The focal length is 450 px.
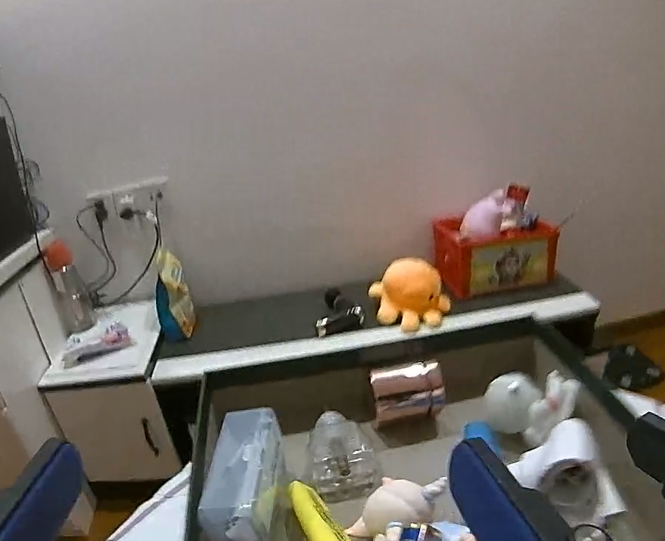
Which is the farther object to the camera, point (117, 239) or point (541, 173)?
point (541, 173)

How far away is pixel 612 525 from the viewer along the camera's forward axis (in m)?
0.209

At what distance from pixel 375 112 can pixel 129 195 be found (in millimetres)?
711

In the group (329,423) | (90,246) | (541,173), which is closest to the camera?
(329,423)

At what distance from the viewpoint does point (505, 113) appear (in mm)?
1243

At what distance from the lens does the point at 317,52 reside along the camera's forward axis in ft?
3.633

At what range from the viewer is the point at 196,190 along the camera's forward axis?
46.55 inches

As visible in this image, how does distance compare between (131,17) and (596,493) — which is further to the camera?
(131,17)

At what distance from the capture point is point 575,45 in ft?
3.916

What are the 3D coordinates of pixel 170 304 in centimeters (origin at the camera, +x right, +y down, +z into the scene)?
(-40.6, 8.2, 108.5)

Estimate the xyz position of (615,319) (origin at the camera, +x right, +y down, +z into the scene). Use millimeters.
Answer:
(1170, 168, 1589)

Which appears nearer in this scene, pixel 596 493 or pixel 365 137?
pixel 596 493

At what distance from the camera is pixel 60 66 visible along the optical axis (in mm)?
988

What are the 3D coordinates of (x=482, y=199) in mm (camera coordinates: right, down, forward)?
(463, -221, 1325)

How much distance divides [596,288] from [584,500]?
62.57 inches

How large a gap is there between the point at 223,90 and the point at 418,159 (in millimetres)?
566

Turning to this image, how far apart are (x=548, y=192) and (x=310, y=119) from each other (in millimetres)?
797

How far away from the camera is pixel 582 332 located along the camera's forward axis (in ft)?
3.590

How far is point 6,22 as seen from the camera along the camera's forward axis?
2.950 feet

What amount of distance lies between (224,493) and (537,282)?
118.6cm

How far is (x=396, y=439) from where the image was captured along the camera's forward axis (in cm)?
31.8

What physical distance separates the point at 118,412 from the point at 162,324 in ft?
0.844

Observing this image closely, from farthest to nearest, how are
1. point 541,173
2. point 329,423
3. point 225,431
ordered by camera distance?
point 541,173 > point 329,423 > point 225,431
